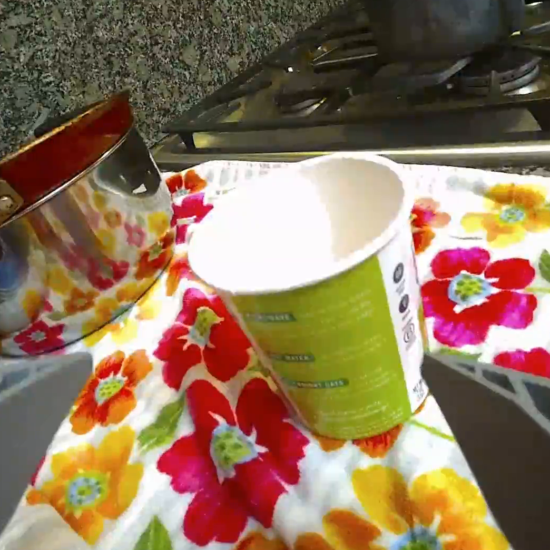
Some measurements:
Give an estimate of the overall length of the cup.
A: 24.0 cm
B: 11.4 cm
B: 11.4 cm
Report the depth value at the cup.
A: 11.0 cm
B: 15.6 cm
C: 22.1 cm
D: 7.8 cm
B: 15.6 cm
What would you say the width of the cup is?
A: 10.9 cm
B: 4.1 cm
C: 17.9 cm
D: 6.7 cm
D: 6.7 cm
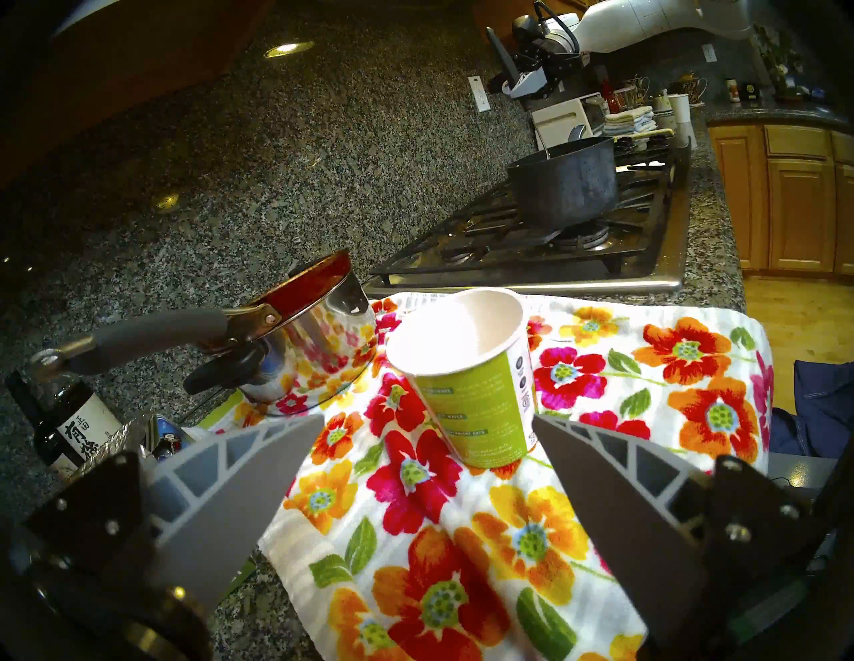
Give an estimate of the overall length of the white paper cup.
A: 4.0 cm
B: 6.7 cm
C: 11.4 cm
C: 11.4 cm
Report the depth value at the white paper cup.
A: 10.4 cm
B: 35.5 cm
C: 23.6 cm
D: 15.7 cm
D: 15.7 cm
What would you say the width of the white paper cup is?
A: 3.3 cm
B: 6.7 cm
B: 6.7 cm
